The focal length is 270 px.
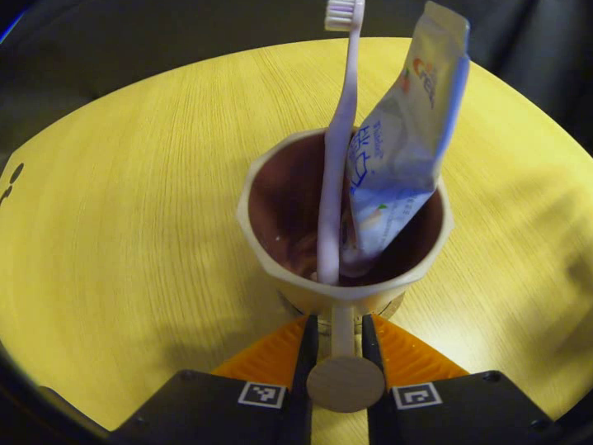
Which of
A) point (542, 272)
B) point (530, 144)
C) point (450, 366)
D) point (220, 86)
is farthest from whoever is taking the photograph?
point (220, 86)

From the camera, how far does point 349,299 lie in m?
0.09

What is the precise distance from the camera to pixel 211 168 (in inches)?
9.52

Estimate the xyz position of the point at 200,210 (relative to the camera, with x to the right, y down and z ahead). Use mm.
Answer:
(-84, -10, 218)

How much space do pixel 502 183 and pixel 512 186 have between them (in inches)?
0.52

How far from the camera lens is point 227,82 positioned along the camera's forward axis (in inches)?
12.90

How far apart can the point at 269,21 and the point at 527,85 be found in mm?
601

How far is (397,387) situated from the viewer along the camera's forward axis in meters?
0.07

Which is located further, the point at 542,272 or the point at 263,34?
the point at 263,34

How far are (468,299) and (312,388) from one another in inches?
5.46

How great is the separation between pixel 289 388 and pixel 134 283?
0.17m

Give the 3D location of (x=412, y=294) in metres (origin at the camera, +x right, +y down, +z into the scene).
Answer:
(0.077, 0.058, 0.163)

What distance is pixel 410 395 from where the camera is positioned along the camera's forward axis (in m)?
0.06

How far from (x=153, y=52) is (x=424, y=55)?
18.84 inches

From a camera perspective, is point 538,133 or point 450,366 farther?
point 538,133

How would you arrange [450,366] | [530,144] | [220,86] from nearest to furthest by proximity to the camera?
1. [450,366]
2. [530,144]
3. [220,86]

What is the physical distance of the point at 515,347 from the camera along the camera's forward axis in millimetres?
125

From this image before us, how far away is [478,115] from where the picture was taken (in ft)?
0.81

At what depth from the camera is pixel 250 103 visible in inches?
11.55

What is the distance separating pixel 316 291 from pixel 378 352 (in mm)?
47

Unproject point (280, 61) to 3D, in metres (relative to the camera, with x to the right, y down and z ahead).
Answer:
(-0.039, -0.291, 0.354)

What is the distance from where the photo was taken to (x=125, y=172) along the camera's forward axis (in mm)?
252

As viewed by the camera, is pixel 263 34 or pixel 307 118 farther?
pixel 263 34
